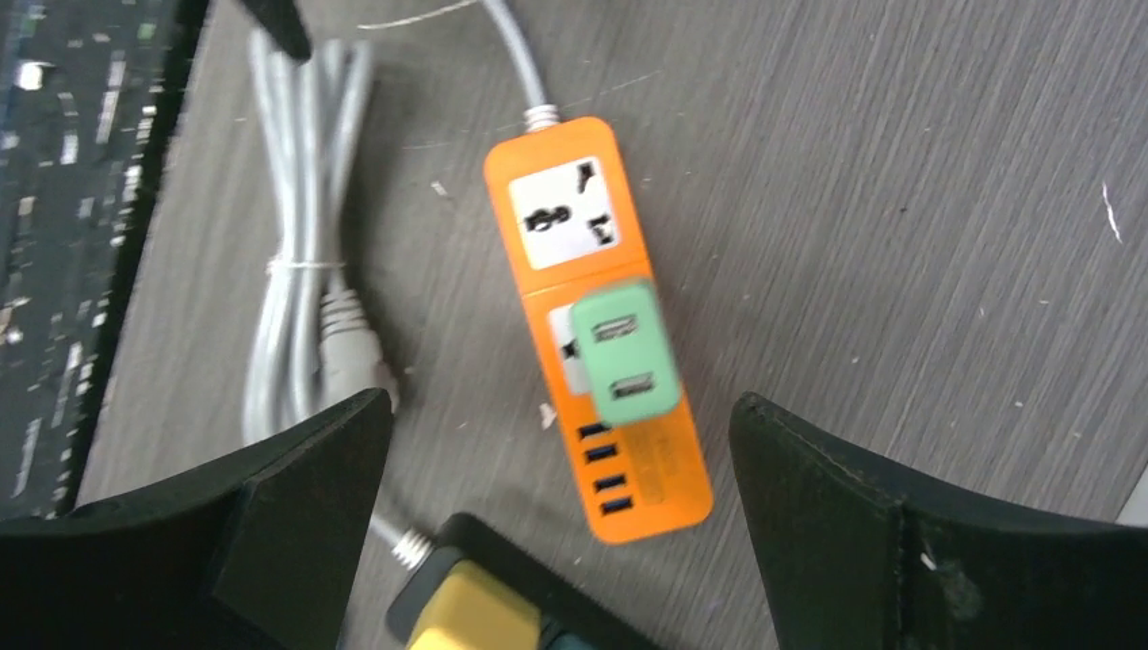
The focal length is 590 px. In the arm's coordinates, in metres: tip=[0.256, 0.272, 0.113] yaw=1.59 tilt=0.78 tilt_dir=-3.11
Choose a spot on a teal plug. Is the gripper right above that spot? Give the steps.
Teal plug: pixel (615, 317)
Spot straight below the gripper: (559, 362)
Gap right in the image ≈ 0.017 m
Gap up in the image ≈ 0.021 m
Image right, in the arm's axes = (cos(yaw), sin(yaw)) = (cos(1.59), sin(1.59)) = (-0.019, 1.000)
Image up, in the arm's axes = (-sin(yaw), cos(yaw)) = (-1.000, -0.019)
Move = gap right * image right + gap up * image up = 0.017 * (-0.019, 1.000) + 0.021 * (-1.000, -0.019) = (-0.021, 0.017) m
New position = tip + move = (0.256, 0.272) + (-0.021, 0.017) = (0.235, 0.289) m
Distance to move = sqrt((-0.021)^2 + 0.017^2) = 0.027 m
Lined up (within 0.02 m)? 0.027 >= 0.02, so no
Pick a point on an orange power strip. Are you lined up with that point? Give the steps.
Orange power strip: pixel (555, 172)
Spot straight below the gripper: (559, 362)
Gap right in the image ≈ -0.001 m
Gap up in the image ≈ 0.069 m
Image right, in the arm's axes = (cos(yaw), sin(yaw)) = (cos(1.59), sin(1.59)) = (-0.019, 1.000)
Image up, in the arm's axes = (-sin(yaw), cos(yaw)) = (-1.000, -0.019)
Move = gap right * image right + gap up * image up = -0.001 * (-0.019, 1.000) + 0.069 * (-1.000, -0.019) = (-0.069, -0.002) m
New position = tip + move = (0.256, 0.272) + (-0.069, -0.002) = (0.187, 0.270) m
Distance to move = sqrt((-0.069)^2 + (-0.002)^2) = 0.069 m
Lined up (within 0.02 m)? 0.069 >= 0.02, so no
